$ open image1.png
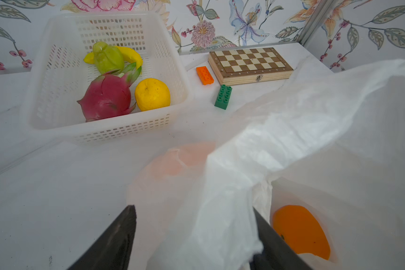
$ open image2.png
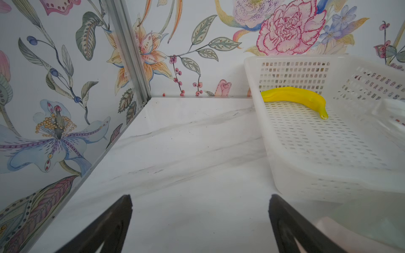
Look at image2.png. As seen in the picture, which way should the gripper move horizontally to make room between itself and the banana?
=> Left
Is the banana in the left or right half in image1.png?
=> Left
